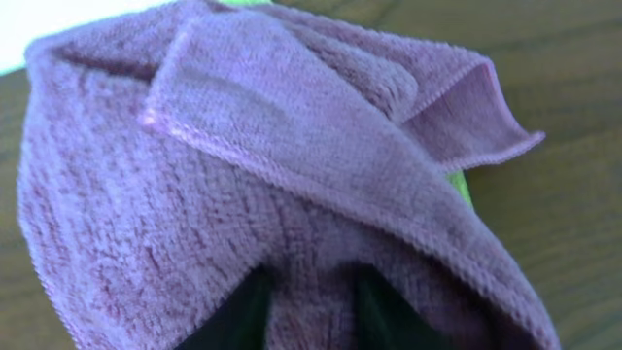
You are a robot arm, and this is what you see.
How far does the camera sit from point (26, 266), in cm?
17.6 centimetres
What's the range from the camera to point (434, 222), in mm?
81 millimetres
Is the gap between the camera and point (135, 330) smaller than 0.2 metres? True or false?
true
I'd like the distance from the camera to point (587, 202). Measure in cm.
14.0 centimetres
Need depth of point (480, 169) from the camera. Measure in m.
0.151 metres
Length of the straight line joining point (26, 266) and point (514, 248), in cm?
25.5 centimetres
